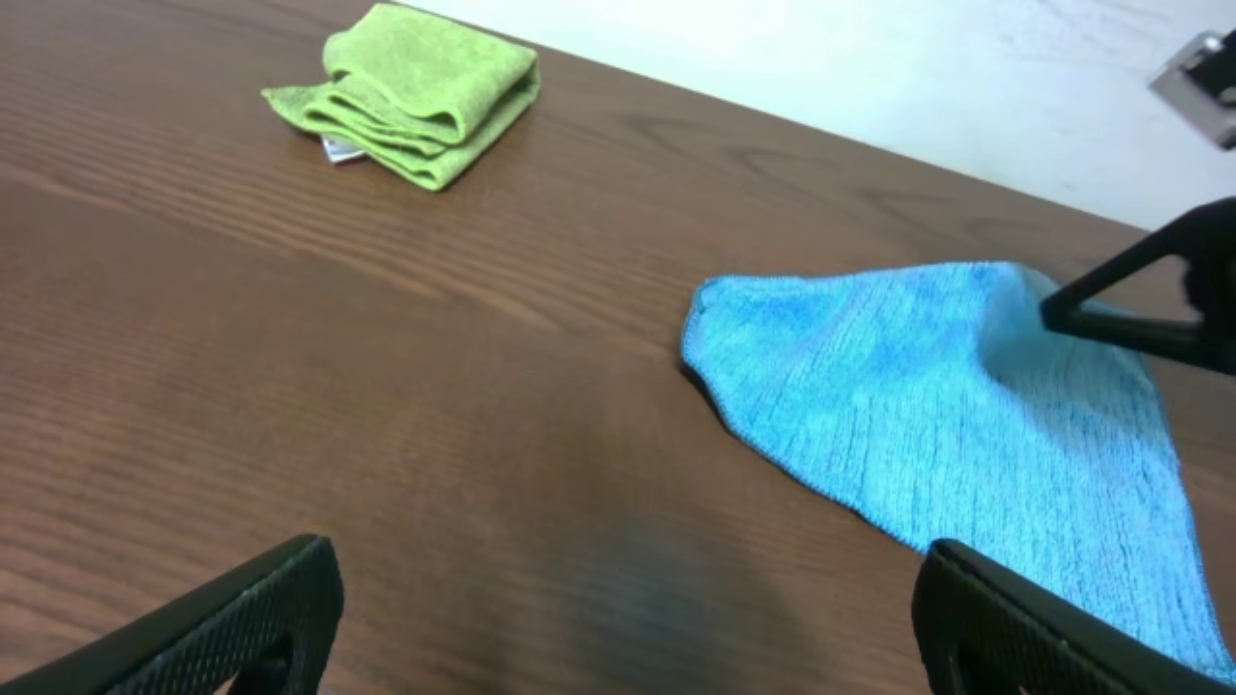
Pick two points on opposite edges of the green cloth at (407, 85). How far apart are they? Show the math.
Physical size ≈ 12.5 cm
Edges: (325, 47), (505, 131)
Apparent size = √((505 − 325)² + (131 − 47)²) = 199 px
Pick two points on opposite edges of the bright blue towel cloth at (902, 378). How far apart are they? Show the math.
Physical size ≈ 28.9 cm
Edges: (700, 291), (1185, 501)
Apparent size = √((1185 − 700)² + (501 − 291)²) = 529 px
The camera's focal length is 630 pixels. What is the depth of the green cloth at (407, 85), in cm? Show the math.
Distance = focal length × physical size / apparent size = 630 × 12.5 / 199 = 39.6 cm
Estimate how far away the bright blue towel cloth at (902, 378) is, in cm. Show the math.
Distance = focal length × physical size / apparent size = 630 × 28.9 / 529 = 34.4 cm
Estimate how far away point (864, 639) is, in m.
0.242
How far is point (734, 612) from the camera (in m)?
0.238
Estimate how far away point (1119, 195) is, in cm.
59.3
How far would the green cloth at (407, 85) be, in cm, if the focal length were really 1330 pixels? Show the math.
Distance = focal length × physical size / apparent size = 1330 × 12.5 / 199 = 83.5 cm
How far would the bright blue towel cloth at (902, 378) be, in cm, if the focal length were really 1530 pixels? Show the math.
Distance = focal length × physical size / apparent size = 1530 × 28.9 / 529 = 83.6 cm
